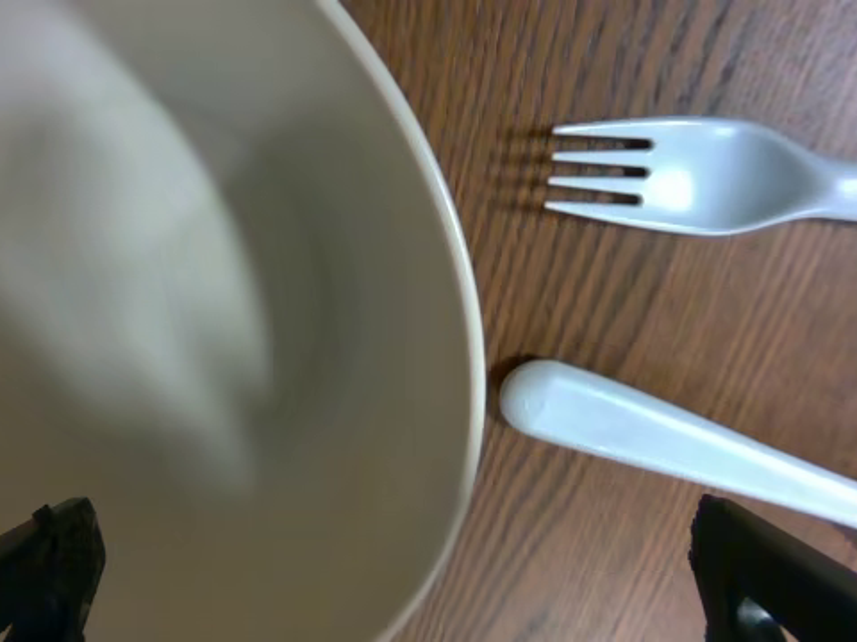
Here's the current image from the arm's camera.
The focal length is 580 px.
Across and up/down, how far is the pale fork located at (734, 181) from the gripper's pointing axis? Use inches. right 3.0 inches and up 1.8 inches
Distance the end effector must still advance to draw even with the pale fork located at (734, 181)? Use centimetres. 5.7 centimetres
